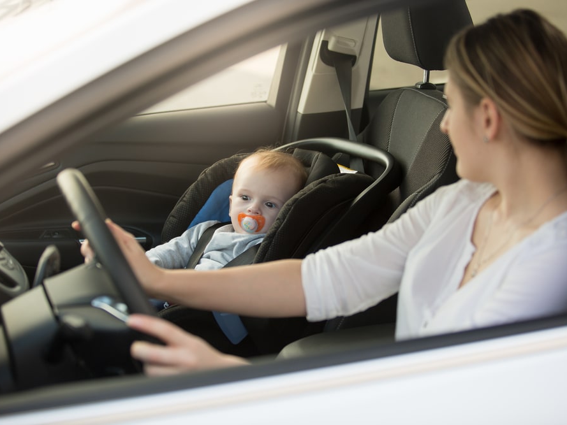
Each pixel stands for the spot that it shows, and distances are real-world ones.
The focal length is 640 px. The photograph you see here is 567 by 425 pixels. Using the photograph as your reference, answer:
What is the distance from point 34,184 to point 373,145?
1.26 m

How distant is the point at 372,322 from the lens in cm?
164

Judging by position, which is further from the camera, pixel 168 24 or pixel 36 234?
pixel 36 234

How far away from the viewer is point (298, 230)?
1722 mm

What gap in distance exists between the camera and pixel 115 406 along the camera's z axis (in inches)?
30.1

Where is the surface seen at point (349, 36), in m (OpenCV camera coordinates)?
(0.26, -0.70, 2.51)

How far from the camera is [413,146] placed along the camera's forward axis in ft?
6.37

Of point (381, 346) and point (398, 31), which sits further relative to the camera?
point (398, 31)

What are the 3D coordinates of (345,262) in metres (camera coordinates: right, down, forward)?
(0.12, 0.10, 1.27)

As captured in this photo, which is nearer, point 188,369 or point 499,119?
point 188,369

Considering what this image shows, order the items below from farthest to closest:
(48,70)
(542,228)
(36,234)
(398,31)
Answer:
(36,234) > (398,31) > (542,228) > (48,70)

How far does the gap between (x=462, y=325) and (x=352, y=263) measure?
312mm

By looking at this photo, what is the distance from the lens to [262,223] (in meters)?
1.92

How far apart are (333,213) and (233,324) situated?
42cm

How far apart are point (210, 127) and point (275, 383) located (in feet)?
6.36

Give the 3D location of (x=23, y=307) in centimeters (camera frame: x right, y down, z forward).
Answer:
(-39, 14, 96)

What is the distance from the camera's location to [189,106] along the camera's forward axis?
104 inches

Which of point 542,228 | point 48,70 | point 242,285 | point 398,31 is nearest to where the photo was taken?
point 48,70

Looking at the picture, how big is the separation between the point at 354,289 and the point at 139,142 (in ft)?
5.09

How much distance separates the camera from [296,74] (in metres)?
2.69

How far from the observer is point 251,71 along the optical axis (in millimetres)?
2725

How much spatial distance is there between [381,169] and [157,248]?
76 centimetres

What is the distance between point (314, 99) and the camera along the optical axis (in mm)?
2651
